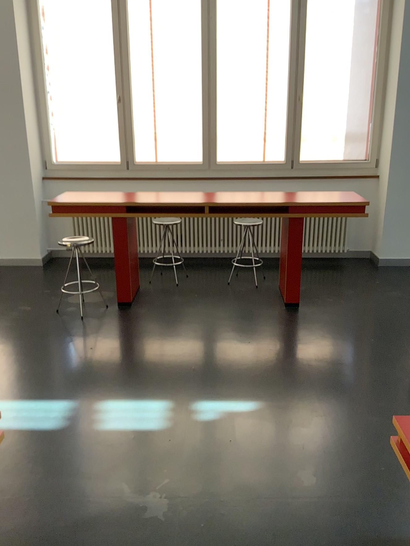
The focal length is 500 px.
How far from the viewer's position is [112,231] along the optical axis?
407cm

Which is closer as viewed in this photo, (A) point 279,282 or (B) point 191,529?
(B) point 191,529

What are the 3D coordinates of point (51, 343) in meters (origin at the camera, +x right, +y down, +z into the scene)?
(-1.08, 0.50, 3.53)

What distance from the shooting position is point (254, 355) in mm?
3365

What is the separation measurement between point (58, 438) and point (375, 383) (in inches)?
71.9

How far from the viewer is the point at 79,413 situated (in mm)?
2718

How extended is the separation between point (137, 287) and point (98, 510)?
8.86 ft

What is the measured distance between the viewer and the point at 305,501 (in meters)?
2.10

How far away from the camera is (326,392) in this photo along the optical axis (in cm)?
291

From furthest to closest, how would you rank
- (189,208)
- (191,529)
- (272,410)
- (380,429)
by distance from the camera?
1. (189,208)
2. (272,410)
3. (380,429)
4. (191,529)

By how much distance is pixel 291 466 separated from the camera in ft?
7.54

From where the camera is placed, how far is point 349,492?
215cm

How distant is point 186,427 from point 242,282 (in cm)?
231

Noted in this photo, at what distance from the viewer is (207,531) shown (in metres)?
1.95

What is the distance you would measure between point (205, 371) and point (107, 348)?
0.75 metres

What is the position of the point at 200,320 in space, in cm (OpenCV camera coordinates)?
(-3, 37, 393)

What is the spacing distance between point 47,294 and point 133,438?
236 cm

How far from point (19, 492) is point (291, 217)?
2731 mm

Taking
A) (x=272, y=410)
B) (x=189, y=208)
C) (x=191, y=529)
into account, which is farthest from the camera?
(x=189, y=208)

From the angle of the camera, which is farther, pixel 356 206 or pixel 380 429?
pixel 356 206

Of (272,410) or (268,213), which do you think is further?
(268,213)

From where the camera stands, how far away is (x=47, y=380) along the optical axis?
10.00ft

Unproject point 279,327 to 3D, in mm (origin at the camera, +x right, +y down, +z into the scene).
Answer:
(570, 412, 3795)
